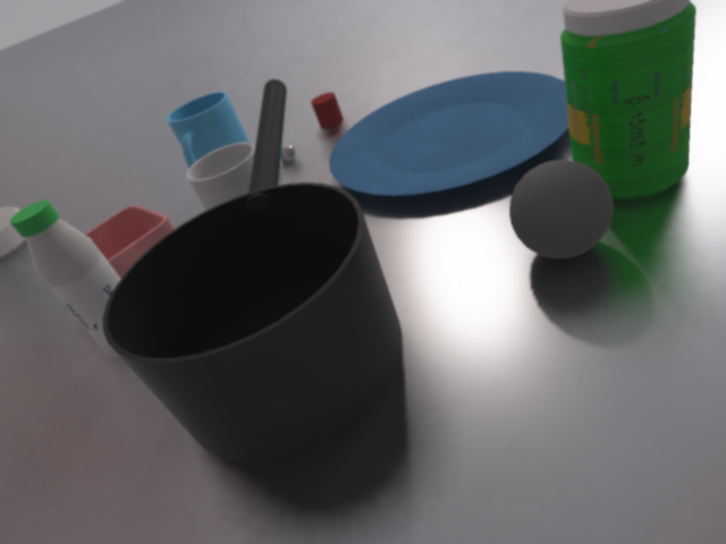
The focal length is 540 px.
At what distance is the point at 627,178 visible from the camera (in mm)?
395

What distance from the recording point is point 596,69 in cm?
35.7

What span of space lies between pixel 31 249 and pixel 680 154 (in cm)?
47.9

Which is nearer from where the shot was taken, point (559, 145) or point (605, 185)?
point (605, 185)

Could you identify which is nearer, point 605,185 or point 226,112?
point 605,185

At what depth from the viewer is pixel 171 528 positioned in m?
0.31

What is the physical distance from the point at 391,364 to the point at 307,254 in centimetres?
12.7

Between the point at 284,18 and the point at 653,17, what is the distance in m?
1.30

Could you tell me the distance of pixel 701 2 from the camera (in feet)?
2.16

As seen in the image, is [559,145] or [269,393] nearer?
[269,393]

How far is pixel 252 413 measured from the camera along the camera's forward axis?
295 mm

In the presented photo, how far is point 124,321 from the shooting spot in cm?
34.5

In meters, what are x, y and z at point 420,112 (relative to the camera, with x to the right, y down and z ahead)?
(0.069, -0.191, 0.651)

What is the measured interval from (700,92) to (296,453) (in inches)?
18.79

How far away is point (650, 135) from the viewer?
1.220 feet

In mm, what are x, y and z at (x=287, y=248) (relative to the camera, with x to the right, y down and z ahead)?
(-59, -18, 428)

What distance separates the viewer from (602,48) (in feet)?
1.13
